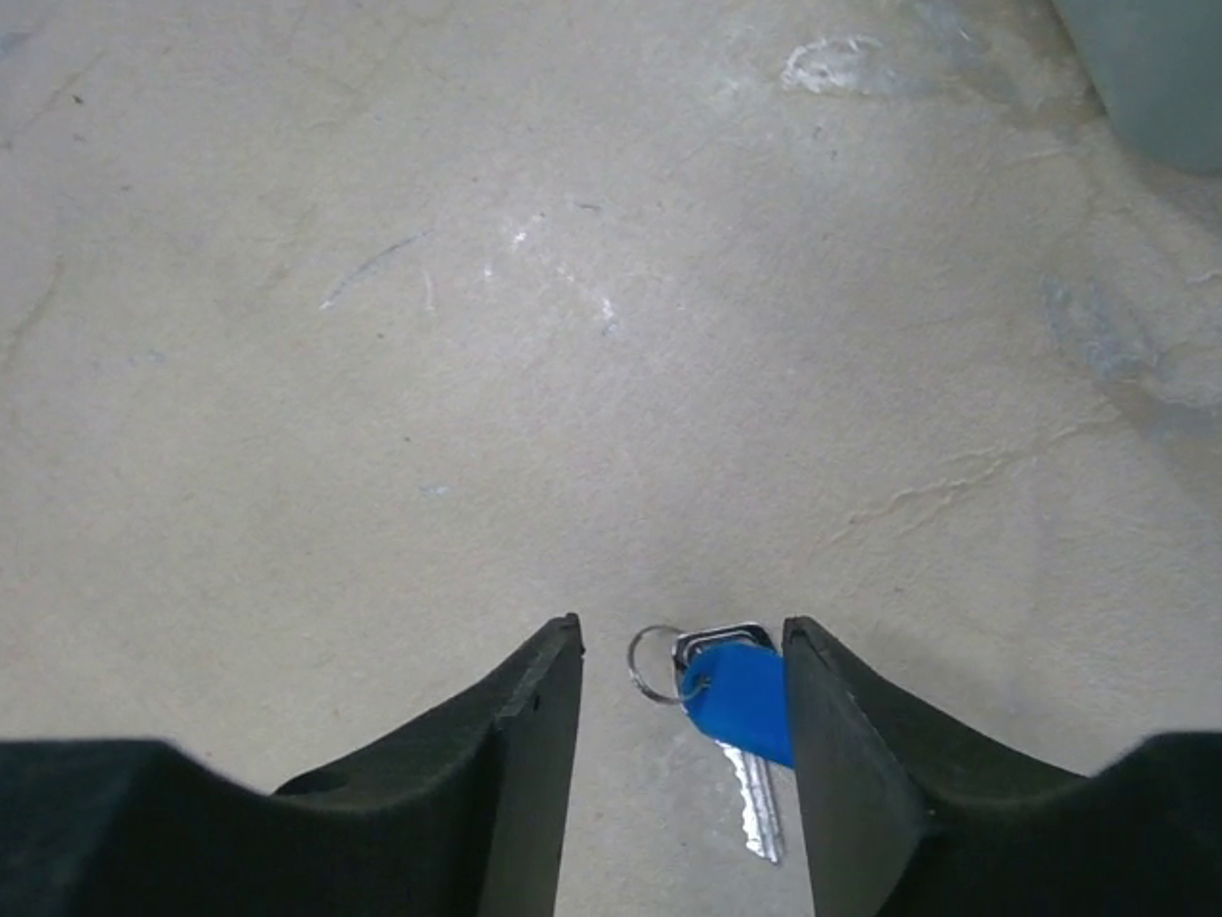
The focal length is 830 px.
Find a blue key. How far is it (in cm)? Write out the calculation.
Location: (730, 686)
Endpoints: (729, 642), (738, 745)
Apparent size = √((738 − 729)² + (745 − 642)²) = 103 px
True size ≈ 2.2 cm
Depth = focal length × true size ÷ apparent size = 830 × 2.2 ÷ 103 = 17.7 cm
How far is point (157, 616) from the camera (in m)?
0.220
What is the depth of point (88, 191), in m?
0.227
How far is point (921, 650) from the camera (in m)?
0.177
